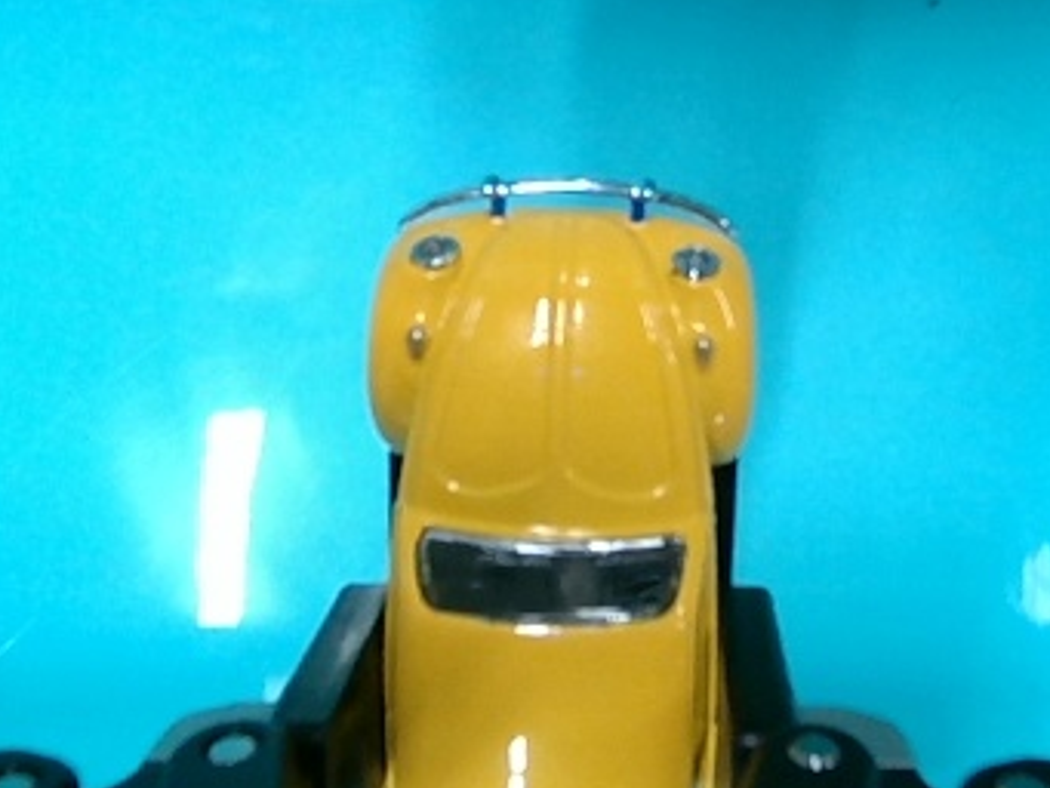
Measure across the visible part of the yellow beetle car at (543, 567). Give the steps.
Physical span ≈ 3.8 cm
Opposite edges: (392, 567), (725, 567)
Span in pixels = 725 − 392 = 333 px
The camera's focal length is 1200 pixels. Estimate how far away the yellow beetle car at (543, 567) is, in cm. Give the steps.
Distance = focal length × physical span / span in pixels = 1200 × 3.8 / 333 = 13.7 cm
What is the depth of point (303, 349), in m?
0.263
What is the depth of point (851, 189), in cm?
27.4
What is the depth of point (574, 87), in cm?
26.5
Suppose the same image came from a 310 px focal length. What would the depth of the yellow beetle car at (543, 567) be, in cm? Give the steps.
Distance = focal length × physical span / span in pixels = 310 × 3.8 / 333 = 3.5 cm
